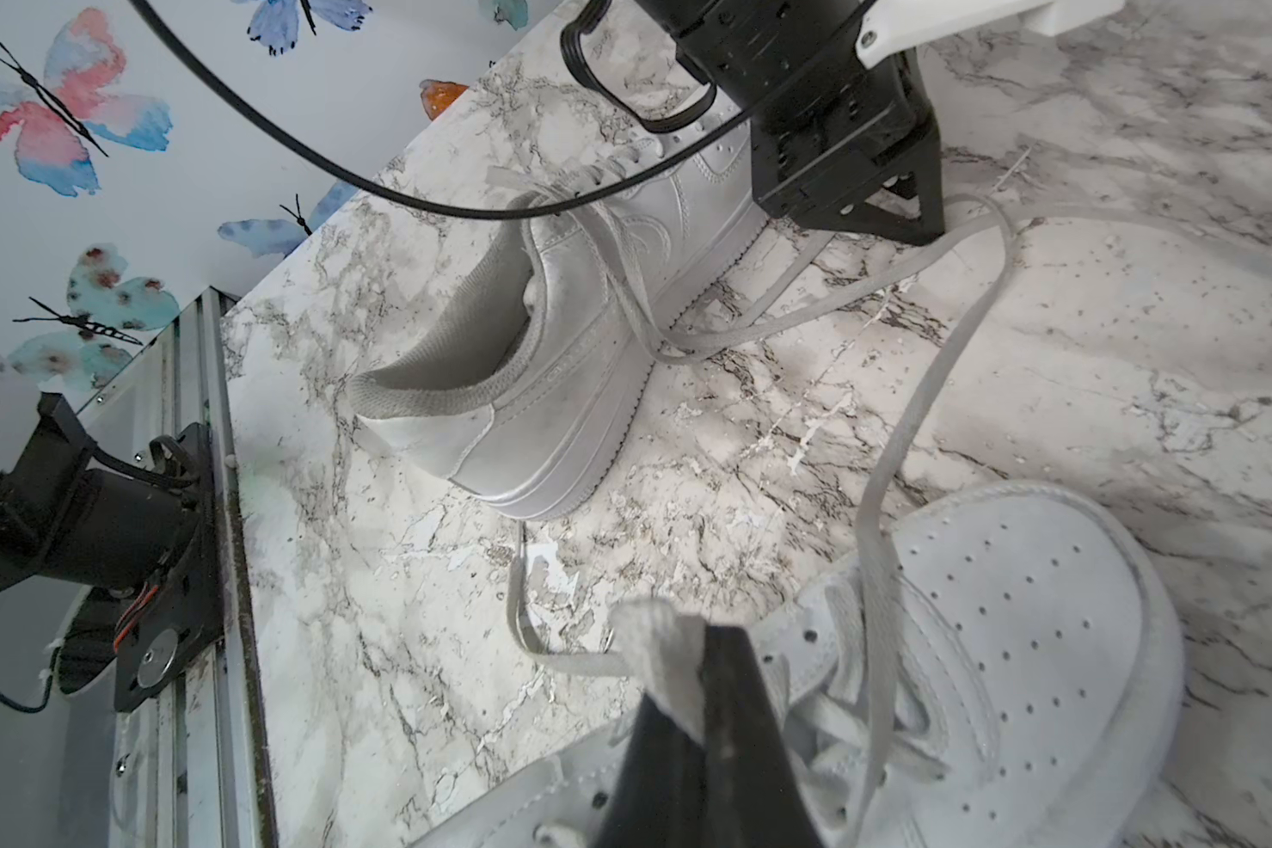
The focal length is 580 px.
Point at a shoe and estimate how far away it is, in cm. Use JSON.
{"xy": [507, 405], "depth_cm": 24.1}
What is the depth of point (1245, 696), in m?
0.172
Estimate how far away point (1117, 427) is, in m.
0.219
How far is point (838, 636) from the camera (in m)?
0.151
